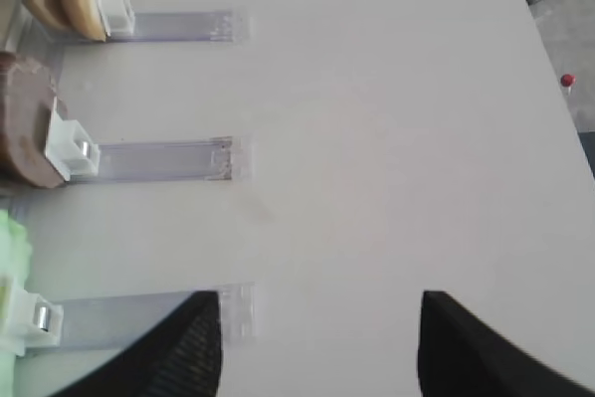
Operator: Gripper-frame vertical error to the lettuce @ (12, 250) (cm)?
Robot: 5.4 cm down
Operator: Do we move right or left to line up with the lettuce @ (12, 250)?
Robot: left
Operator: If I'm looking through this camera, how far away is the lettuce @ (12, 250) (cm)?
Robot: 29.1 cm
